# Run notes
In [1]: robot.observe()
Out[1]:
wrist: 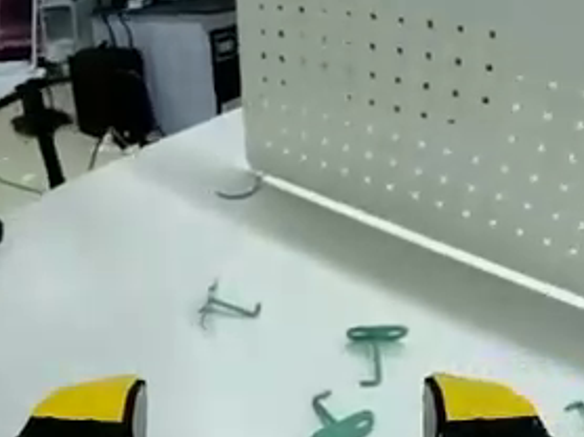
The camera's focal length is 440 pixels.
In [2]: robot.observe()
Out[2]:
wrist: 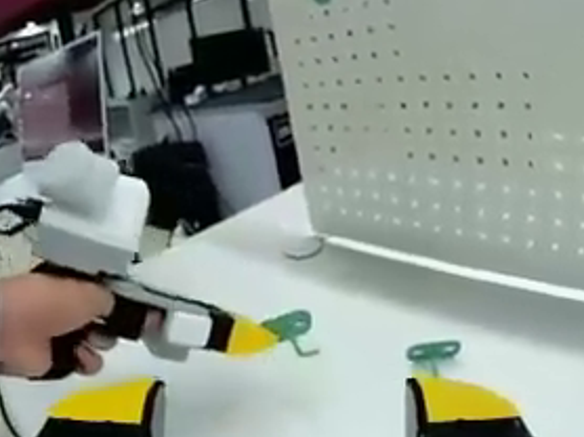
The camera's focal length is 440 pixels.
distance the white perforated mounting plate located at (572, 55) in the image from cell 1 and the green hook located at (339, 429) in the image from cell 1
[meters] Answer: 0.289
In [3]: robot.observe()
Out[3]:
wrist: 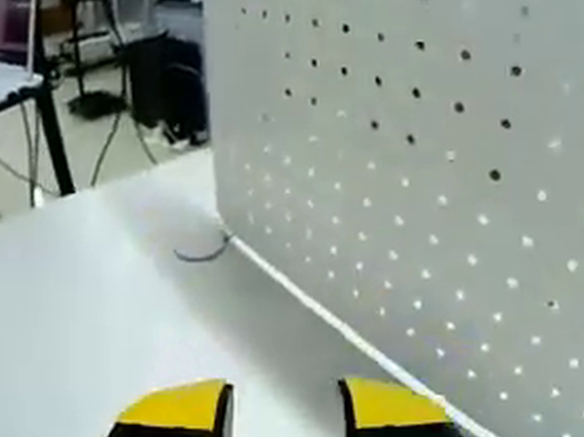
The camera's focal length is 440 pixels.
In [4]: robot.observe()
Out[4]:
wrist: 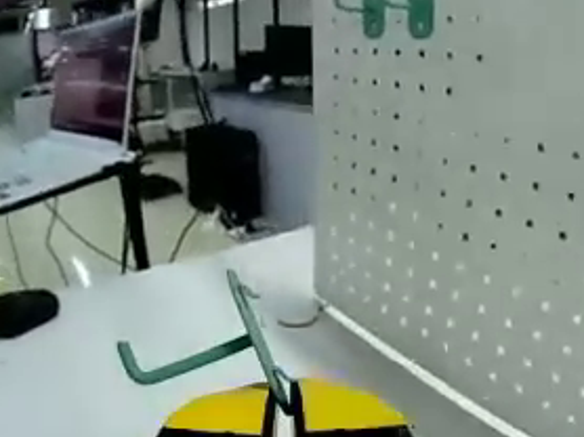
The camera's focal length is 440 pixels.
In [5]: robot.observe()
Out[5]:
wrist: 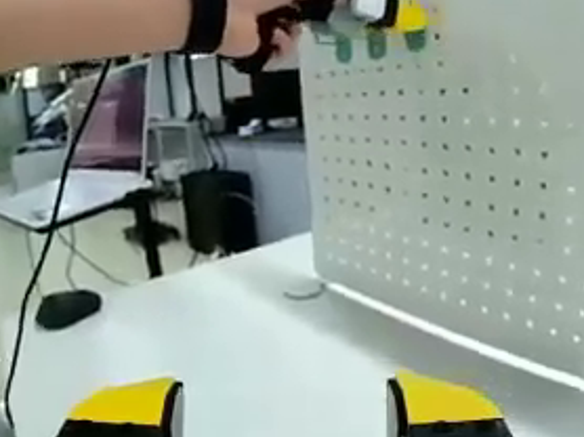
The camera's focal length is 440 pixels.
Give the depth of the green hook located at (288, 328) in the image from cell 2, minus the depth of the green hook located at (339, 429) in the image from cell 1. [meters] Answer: 0.092
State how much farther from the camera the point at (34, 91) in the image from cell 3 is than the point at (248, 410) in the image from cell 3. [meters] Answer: 0.291
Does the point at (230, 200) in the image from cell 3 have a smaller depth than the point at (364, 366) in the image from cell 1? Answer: no
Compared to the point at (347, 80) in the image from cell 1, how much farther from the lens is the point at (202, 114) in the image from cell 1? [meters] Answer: 1.965
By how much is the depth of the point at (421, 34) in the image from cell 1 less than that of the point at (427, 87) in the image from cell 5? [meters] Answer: 0.078
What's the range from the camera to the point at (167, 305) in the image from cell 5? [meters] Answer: 0.588
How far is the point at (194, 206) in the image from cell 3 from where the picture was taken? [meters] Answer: 0.506
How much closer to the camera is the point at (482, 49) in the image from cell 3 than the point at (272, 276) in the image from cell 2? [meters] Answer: 0.353
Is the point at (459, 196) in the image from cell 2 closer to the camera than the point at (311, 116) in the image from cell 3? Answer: no
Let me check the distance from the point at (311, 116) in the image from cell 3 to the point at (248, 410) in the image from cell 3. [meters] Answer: 0.206
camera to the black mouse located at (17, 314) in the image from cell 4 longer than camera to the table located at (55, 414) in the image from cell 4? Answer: yes
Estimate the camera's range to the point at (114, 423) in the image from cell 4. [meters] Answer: 0.331
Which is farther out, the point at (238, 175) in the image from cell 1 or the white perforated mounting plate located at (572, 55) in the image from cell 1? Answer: point at (238, 175) in the image from cell 1
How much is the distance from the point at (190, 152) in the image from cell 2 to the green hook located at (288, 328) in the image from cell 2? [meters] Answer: 2.499
